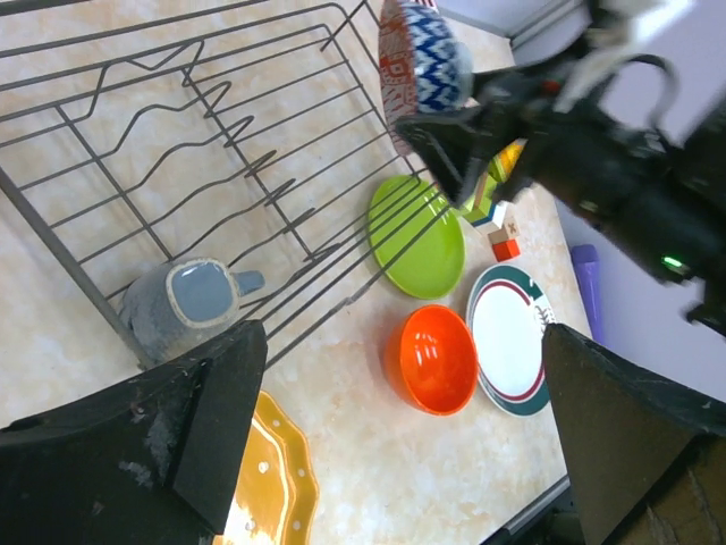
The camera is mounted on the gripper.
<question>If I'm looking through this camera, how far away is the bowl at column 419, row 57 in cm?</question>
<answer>around 32.0 centimetres</answer>
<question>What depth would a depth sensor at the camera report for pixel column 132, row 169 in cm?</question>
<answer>around 41.4 centimetres</answer>
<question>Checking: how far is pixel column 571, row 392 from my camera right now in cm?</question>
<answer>around 12.0 centimetres</answer>
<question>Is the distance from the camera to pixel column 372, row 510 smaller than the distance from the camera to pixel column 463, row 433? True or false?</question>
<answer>true</answer>
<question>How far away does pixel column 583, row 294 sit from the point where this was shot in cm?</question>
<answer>around 82.2 centimetres</answer>
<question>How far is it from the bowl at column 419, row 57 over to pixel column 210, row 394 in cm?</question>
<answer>around 27.9 centimetres</answer>
